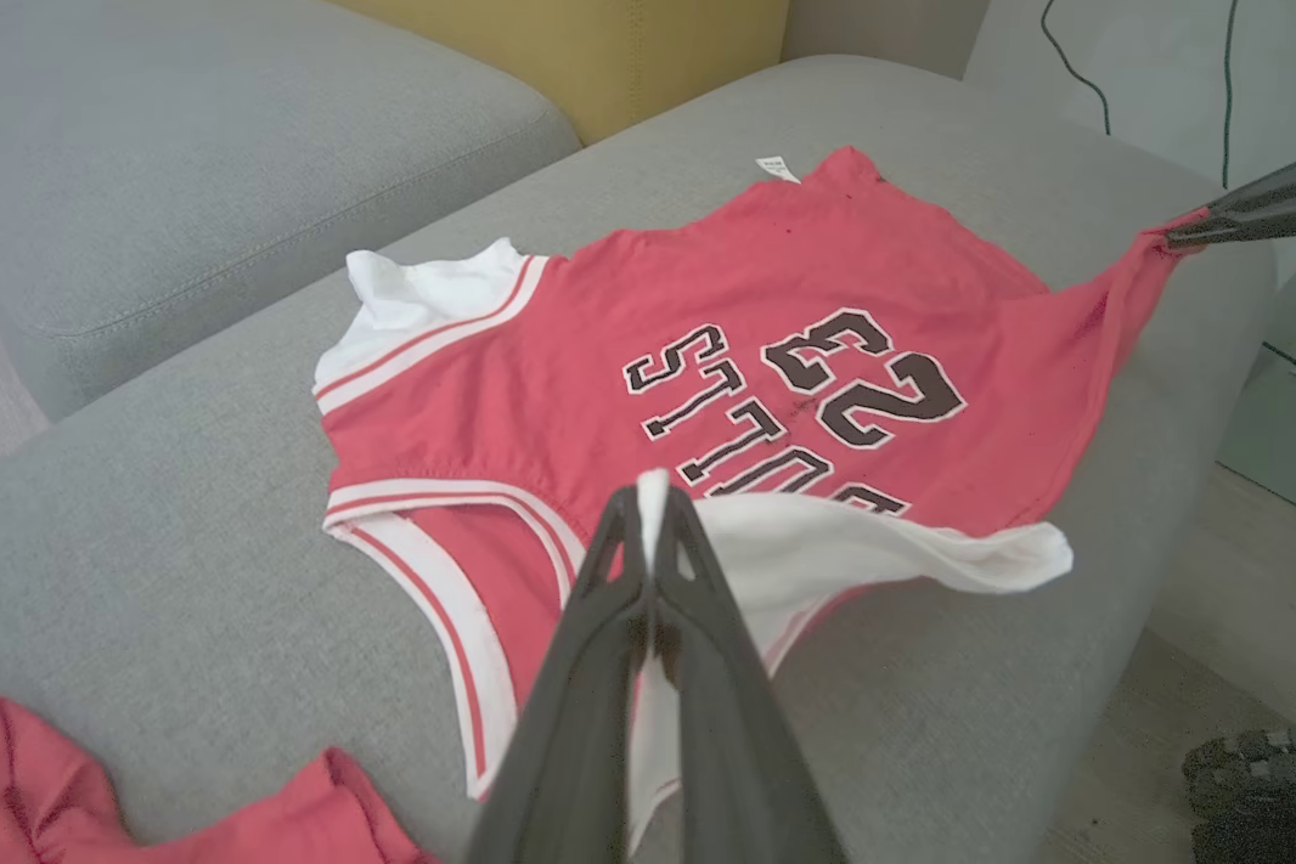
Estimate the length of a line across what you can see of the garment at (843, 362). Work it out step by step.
Real size ≈ 43.2 cm
Opposite edges: (356, 546), (1163, 242)
Apparent size = √((1163 − 356)² + (546 − 242)²) = 862 px
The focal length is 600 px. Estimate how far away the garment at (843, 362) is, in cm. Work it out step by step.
Distance from the camera = focal length × real size ÷ apparent size = 600 × 43.2 ÷ 862 = 30.1 cm
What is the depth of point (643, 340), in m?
0.339
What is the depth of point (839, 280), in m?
0.363
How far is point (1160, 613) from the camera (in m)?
0.642
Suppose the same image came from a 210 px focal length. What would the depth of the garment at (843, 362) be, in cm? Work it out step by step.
Distance from the camera = focal length × real size ÷ apparent size = 210 × 43.2 ÷ 862 = 10.5 cm
